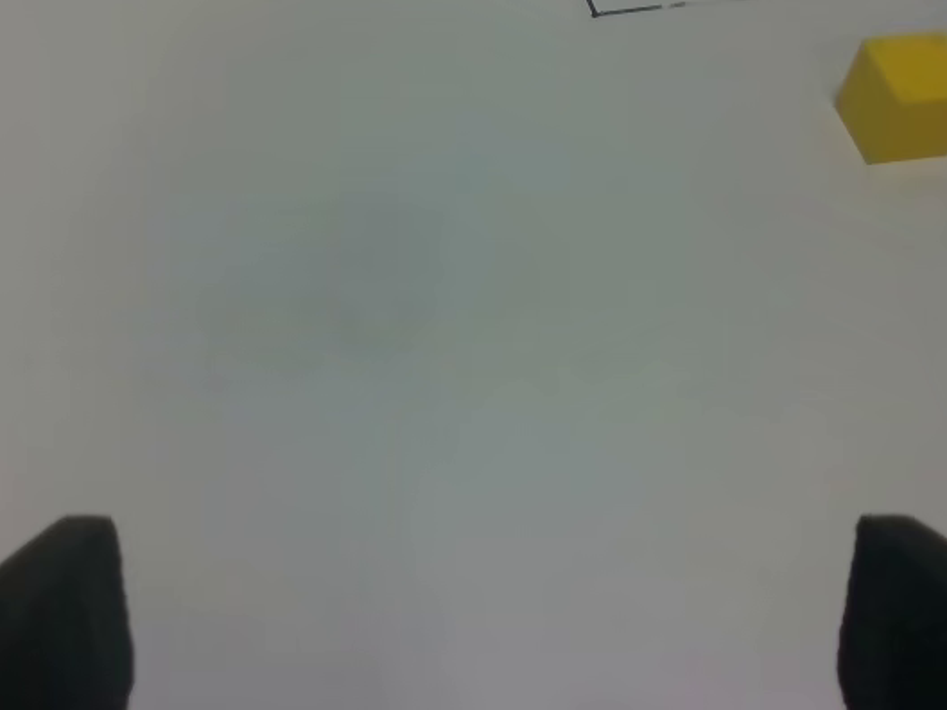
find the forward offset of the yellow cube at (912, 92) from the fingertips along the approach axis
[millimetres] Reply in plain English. For the fingertips to be even with the yellow cube at (912, 92), the arm must advance 351 mm.
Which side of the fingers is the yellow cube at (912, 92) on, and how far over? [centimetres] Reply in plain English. Lining my fingers up with the yellow cube at (912, 92) takes a sideways move of 18.6 cm right.
